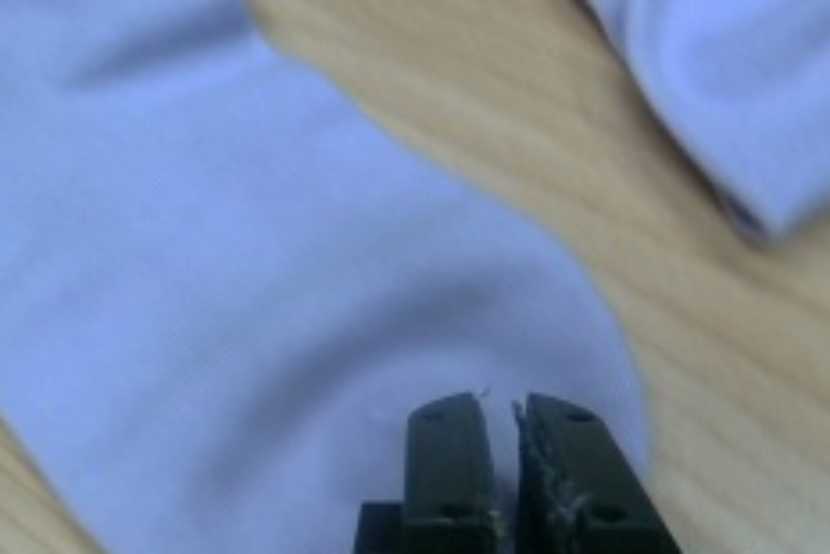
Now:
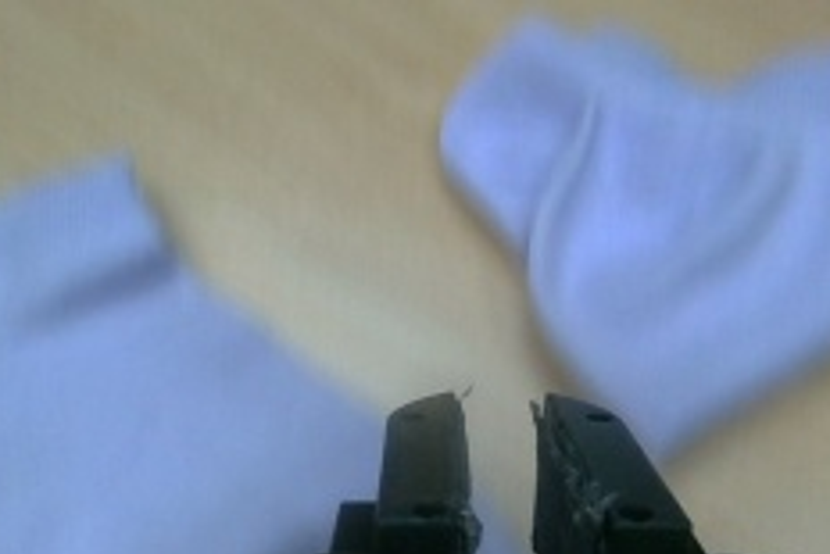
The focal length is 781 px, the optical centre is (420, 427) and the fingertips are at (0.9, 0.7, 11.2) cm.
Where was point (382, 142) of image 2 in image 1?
out of view
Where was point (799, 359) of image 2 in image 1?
out of view
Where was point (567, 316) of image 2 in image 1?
[669, 89]
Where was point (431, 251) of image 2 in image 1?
[516, 26]
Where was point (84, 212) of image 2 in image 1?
out of view
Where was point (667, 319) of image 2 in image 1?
[784, 89]
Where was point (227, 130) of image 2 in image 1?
out of view
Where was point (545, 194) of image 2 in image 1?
out of view
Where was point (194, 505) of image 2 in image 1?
[253, 289]
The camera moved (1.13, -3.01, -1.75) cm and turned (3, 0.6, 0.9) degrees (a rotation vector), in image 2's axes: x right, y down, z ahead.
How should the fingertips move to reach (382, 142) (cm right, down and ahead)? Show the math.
Same point in image 1: out of view, so can't triangulate
Depth ~ 19.4 cm
Right of the camera = (x - centre x) * depth / focal length = (382 - 420) * 19.4 / 781 = -0.9 cm
Down from the camera = (y - centre y) * depth / focal length = (142 - 427) * 19.4 / 781 = -7.1 cm
Offset = (right, down, depth) - fingertips = (-0.9, -7.1, 19.4) - (0.9, 0.7, 11.2) = (-1.8, -7.8, 8.2) cm
Would closing now pinch that exact spot? no
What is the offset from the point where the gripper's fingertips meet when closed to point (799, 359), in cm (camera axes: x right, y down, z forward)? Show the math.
Same point in image 1: out of view, so can't triangulate
Depth ~ 15.4 cm
Right of the camera = (x - centre x) * depth / focal length = (799 - 420) * 15.4 / 781 = 7.5 cm
Down from the camera = (y - centre y) * depth / focal length = (359 - 427) * 15.4 / 781 = -1.3 cm
Offset = (right, down, depth) - fingertips = (7.5, -1.3, 15.4) - (0.9, 0.7, 11.2) = (6.6, -2.0, 4.2) cm
Would closing now pinch that exact spot? no
